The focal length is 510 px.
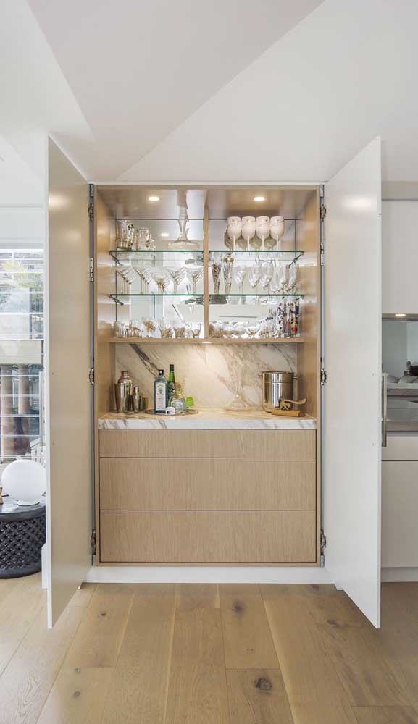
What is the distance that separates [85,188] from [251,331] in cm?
129

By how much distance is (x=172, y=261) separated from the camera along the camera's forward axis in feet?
10.4

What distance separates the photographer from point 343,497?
253 centimetres

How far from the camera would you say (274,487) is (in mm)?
2811

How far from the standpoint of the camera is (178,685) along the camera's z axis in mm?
1967

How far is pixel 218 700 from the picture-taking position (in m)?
1.88

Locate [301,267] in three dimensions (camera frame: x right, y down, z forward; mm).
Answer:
(575, -586, 3145)

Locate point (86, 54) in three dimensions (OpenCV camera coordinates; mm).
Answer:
(-413, -1037, 1709)

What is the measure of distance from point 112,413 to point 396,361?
1722mm

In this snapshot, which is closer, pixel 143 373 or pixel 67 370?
pixel 67 370

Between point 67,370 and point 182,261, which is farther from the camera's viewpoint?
point 182,261

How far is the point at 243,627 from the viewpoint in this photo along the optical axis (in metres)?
2.40

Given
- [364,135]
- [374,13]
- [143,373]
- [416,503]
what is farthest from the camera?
[143,373]

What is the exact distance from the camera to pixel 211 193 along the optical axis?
9.49 feet

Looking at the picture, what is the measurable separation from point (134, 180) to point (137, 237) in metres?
0.39

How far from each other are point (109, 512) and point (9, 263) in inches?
76.8

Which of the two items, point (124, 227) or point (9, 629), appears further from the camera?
point (124, 227)

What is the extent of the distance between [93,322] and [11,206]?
132cm

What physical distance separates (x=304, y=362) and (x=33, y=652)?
6.82 ft

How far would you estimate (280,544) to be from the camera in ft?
9.23

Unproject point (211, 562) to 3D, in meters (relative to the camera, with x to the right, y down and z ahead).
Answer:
(0.02, 1.11, 2.82)

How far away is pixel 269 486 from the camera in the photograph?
9.22 feet

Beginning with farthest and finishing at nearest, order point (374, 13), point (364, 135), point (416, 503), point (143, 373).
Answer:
1. point (143, 373)
2. point (416, 503)
3. point (364, 135)
4. point (374, 13)
